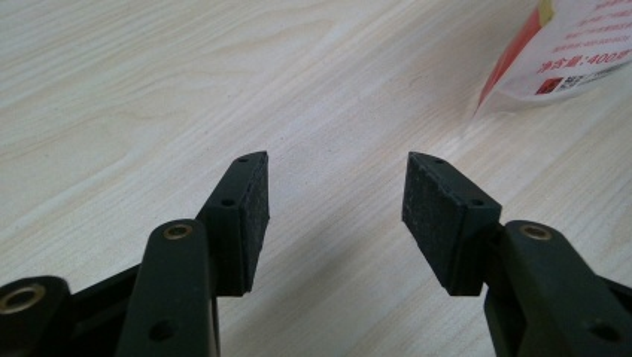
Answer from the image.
Tell me how far into the scene the surface at (239, 341) sits, measured from the camera.
A) 199 mm
B) 117 mm
C) 339 mm
D) 69 mm
-> B
Tell me how far into the scene the surface at (6, 137) sits, measured from the camera.
A) 342 mm
B) 97 mm
C) 148 mm
D) 225 mm
-> C
Tell me how far into the scene the surface at (577, 40) sits, measured from the camera.
A) 284 mm
B) 114 mm
C) 448 mm
D) 180 mm
-> B
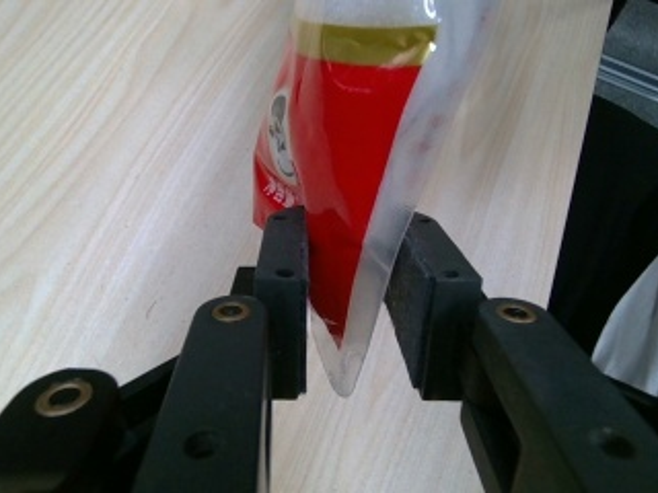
Tell me how far into the scene the surface at (3, 155) sits, measured from the camera.
A) 63 mm
B) 119 mm
C) 33 mm
D) 226 mm
-> D
Tell me how far into the scene the surface at (424, 469) sits, measured from the camera.
A) 112 mm
B) 194 mm
-> B
Tell me how far into the scene the surface at (155, 331) sits, measured from the camera.
A) 42 mm
B) 203 mm
C) 92 mm
D) 444 mm
-> B
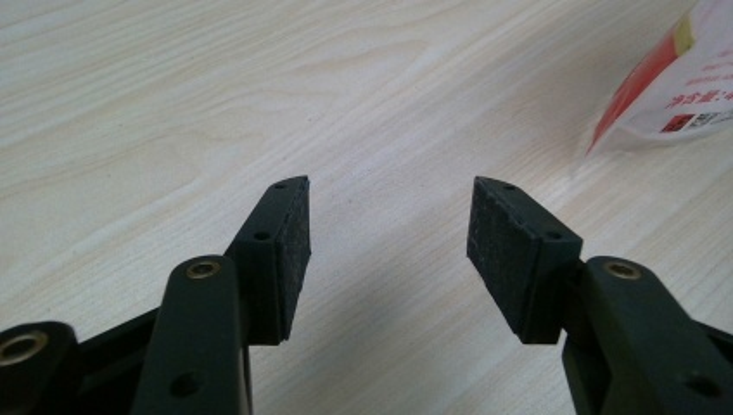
Tell me how far into the scene the surface at (172, 229) sits, measured from the camera.
A) 67 mm
B) 207 mm
C) 143 mm
D) 98 mm
-> C
Tell me how far into the scene the surface at (267, 178) sits, measured from the camera.
A) 72 mm
B) 152 mm
C) 34 mm
D) 16 mm
-> B
Tell me how far into the scene the surface at (75, 154) sits, measured from the camera.
A) 517 mm
B) 346 mm
C) 156 mm
D) 232 mm
-> C
